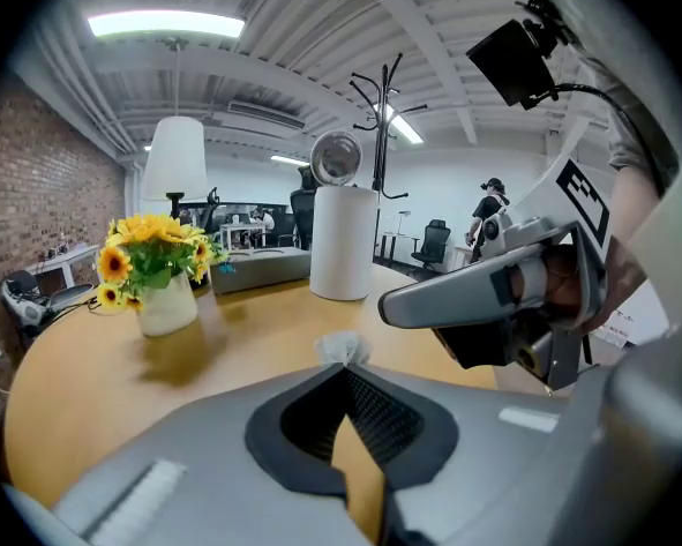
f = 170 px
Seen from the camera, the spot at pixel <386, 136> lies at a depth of 27 inches.
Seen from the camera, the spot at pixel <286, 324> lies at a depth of 10 inches.
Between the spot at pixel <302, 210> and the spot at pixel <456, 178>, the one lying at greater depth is the spot at pixel <456, 178>.
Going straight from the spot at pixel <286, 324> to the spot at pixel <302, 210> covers 44 inches.
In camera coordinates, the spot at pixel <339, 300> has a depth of 14 inches.
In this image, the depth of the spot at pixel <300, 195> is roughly 46 inches.
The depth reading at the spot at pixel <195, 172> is 11 inches.
